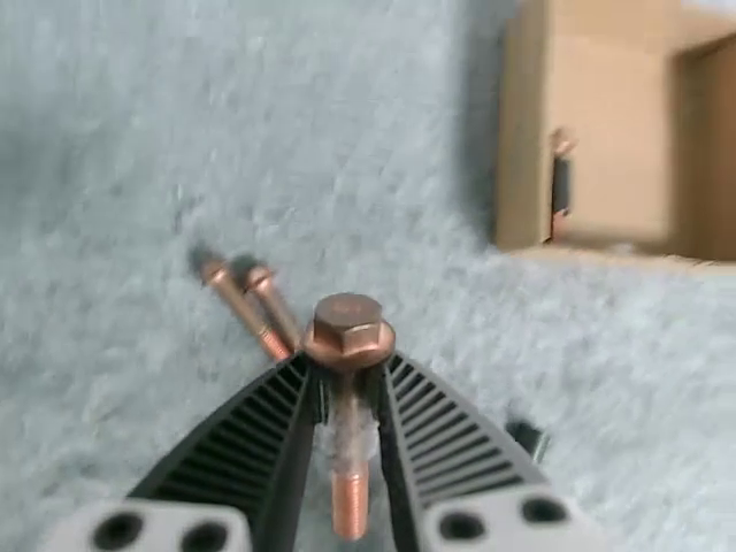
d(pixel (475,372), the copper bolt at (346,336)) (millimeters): 211
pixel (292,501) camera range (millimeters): 98
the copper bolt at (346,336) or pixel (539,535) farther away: copper bolt at (346,336)
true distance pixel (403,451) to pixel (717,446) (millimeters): 336
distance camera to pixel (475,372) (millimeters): 306
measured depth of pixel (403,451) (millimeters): 91
